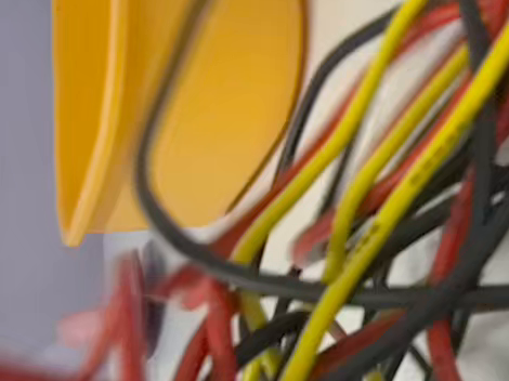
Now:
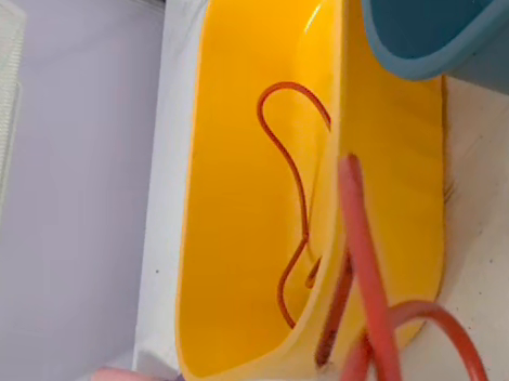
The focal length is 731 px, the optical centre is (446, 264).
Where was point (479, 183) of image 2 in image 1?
out of view
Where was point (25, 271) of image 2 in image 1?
out of view
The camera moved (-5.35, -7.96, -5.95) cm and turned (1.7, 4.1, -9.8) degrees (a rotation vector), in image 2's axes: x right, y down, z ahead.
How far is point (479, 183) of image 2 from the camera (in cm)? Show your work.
Match in image 1: out of view, so can't triangulate
Depth ≈ 30.8 cm
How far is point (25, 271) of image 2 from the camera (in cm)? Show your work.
Match in image 1: out of view, so can't triangulate
Depth ≈ 65.9 cm
